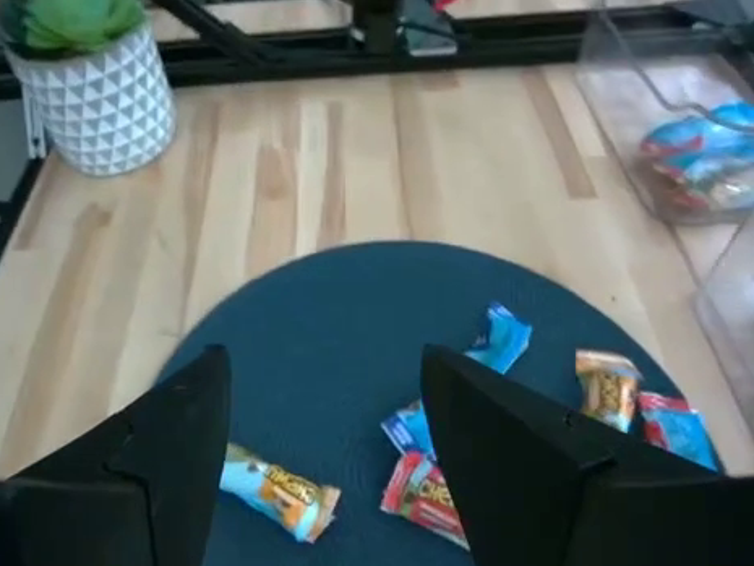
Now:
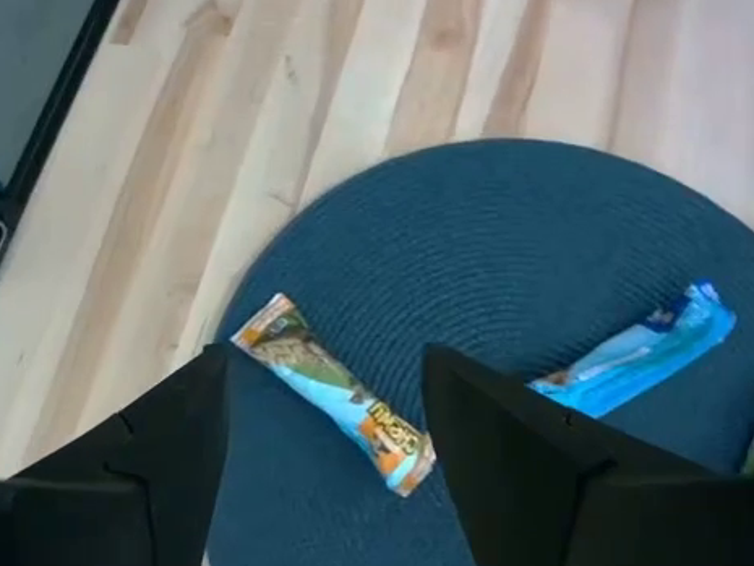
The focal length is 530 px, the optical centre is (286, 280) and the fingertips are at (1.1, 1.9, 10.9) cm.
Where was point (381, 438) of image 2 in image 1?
[280, 495]
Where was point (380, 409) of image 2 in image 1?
[274, 470]
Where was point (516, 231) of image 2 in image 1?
[357, 307]
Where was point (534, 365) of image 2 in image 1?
[396, 402]
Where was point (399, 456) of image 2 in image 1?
[299, 507]
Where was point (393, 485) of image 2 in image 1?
[302, 536]
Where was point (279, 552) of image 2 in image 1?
out of view
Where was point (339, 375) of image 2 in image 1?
[234, 452]
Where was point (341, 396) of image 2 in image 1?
[238, 469]
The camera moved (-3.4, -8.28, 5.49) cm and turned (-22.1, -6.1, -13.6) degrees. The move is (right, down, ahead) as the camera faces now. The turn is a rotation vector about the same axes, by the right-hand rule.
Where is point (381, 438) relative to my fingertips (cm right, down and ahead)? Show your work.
Same point in image 1: (280, 495)
Lens distortion: small
Without the rotation = (280, 495) rotated by (22.1, 6.1, 13.6) degrees = (312, 281)
Shift in y = 281 - 438 = -157 px
Pixels from centre = 281 - 280 = 1 px
Depth = (focal length * move down - pixels from centre * move ahead) / shift = (530 * (-8.28) - 1 * 5.49) / (-157) = (-4388.4 - 5.49) / (-157) = -4393.89 / (-157) = 28.0 cm
Right of the camera = (x - centre x) * depth / focal length = (381 - 286) * 28.0 / 530 = 5.0 cm
Down from the camera = (y - centre y) * depth / focal length = (438 - 280) * 28.0 / 530 = 8.3 cm
From the fingertips = (right, down, depth) - fingertips = (5.0, 8.3, 28.0) - (1.1, 1.9, 10.9) = (3.9, 6.4, 17.1) cm
Is that point where the fingertips would close? no
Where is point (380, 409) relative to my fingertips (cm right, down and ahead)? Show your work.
Same point in image 1: (274, 470)
Lens distortion: small
Without the rotation = (274, 470) rotated by (22.1, 6.1, 13.6) degrees = (311, 259)
Shift in y = 259 - 409 = -150 px
Pixels from centre = 259 - 280 = -21 px
Depth = (focal length * move down - pixels from centre * move ahead) / shift = (530 * (-8.28) - (-21) * 5.49) / (-150) = (-4388.4 - (-115.29)) / (-150) = -4273.11 / (-150) = 28.5 cm
Right of the camera = (x - centre x) * depth / focal length = (380 - 286) * 28.5 / 530 = 5.1 cm
Down from the camera = (y - centre y) * depth / focal length = (409 - 280) * 28.5 / 530 = 6.9 cm
From the fingertips = (right, down, depth) - fingertips = (5.1, 6.9, 28.5) - (1.1, 1.9, 10.9) = (4.0, 5.0, 17.6) cm
Is that point where the fingertips would close? no
